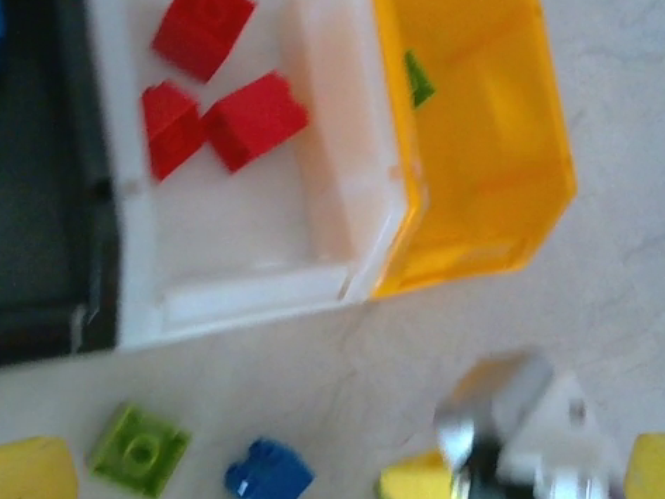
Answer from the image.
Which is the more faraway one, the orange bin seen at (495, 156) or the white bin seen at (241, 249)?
the orange bin
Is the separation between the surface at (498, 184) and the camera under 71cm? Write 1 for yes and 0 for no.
1
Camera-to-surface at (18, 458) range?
8.1cm
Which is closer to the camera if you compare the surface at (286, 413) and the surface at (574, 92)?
the surface at (286, 413)
